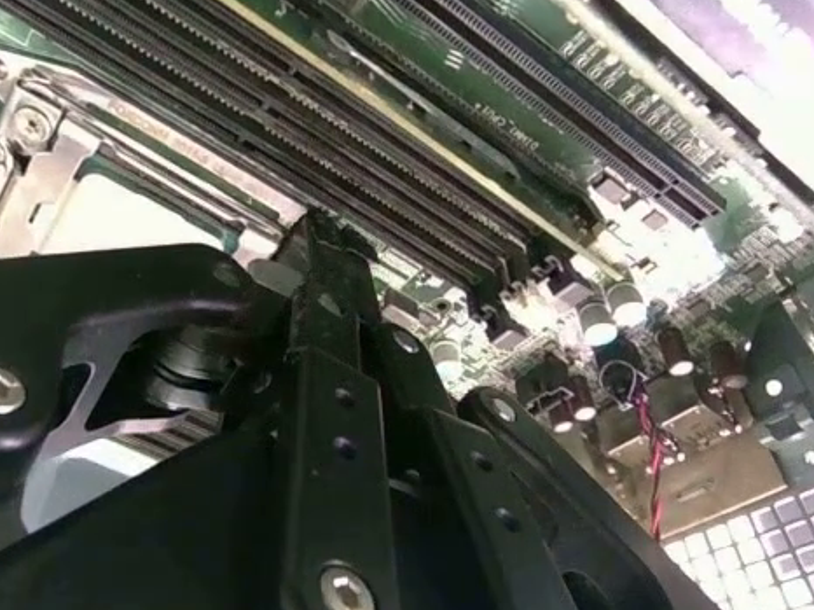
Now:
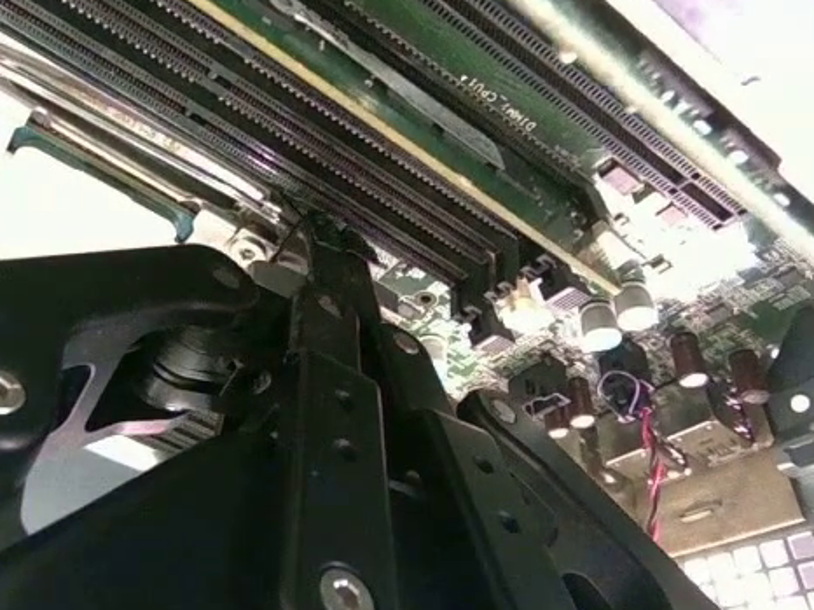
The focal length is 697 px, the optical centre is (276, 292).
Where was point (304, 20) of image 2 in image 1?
[357, 55]
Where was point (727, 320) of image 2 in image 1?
[706, 314]
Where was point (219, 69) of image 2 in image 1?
[270, 101]
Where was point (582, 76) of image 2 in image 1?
[580, 99]
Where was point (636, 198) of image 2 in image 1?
[624, 206]
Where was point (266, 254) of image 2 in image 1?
hidden
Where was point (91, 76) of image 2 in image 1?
[155, 110]
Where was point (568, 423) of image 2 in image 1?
[572, 416]
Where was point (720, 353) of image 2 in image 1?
[702, 346]
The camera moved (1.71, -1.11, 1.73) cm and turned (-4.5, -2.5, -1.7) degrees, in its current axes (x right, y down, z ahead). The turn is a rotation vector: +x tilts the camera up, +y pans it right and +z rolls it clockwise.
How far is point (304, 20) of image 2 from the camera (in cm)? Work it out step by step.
Match in image 1: (357, 55)
Lens distortion: small
Corrected for the turn = (357, 55) rotated by (4.5, 2.5, 1.7) degrees = (399, -7)
Shift in x = 399 - 304 = 95 px
Pixels from centre = 399 - 276 = 123 px
Depth = (focal length * move right - pixels from centre * move ahead) / shift = (697 * 1.71 - 123 * 1.73) / 95 = (1191.87 - 212.79) / 95 = 979.08 / 95 = 10.3 cm
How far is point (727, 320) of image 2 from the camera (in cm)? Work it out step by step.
Match in image 1: (706, 314)
Lens distortion: small
Corrected for the turn = (706, 314) rotated by (4.5, 2.5, 1.7) degrees = (749, 273)
Shift in y = 273 - 320 = -47 px
Pixels from centre = 273 - 292 = -19 px
Depth = (focal length * move down - pixels from centre * move ahead) / shift = (697 * (-1.11) - (-19) * 1.73) / (-47) = (-773.67 - (-32.87)) / (-47) = -740.8 / (-47) = 15.8 cm
